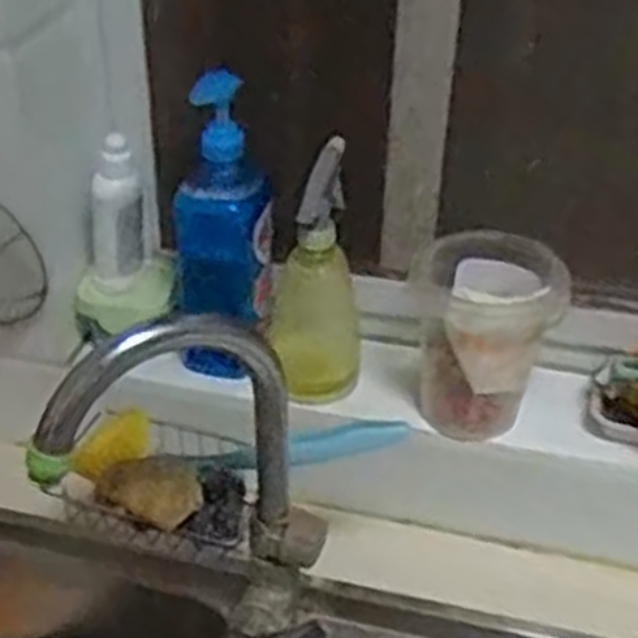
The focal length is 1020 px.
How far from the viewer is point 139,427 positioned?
2.748 feet

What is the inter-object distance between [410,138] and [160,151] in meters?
0.246

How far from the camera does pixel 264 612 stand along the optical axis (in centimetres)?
78.0

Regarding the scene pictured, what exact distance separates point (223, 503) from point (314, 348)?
17.6 centimetres

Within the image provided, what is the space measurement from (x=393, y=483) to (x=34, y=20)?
521mm

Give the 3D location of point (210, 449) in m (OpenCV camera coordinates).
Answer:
(-0.094, 0.114, 0.867)

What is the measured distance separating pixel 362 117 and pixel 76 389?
544 millimetres

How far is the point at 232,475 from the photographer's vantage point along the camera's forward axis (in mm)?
816

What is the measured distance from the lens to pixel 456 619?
0.841 metres

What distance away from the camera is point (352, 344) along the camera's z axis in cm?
91.9

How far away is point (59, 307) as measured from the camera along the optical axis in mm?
986

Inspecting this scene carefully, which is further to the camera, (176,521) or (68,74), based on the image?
(68,74)

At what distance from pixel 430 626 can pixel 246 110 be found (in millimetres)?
514

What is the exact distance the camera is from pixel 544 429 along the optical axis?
3.066ft

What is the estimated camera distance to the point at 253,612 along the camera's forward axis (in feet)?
2.571

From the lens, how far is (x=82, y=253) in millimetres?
970

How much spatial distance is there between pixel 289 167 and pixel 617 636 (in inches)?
21.21

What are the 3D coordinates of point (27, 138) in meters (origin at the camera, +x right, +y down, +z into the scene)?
(-0.260, -0.158, 0.915)

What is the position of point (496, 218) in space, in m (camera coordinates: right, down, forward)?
(0.163, -0.089, 0.995)
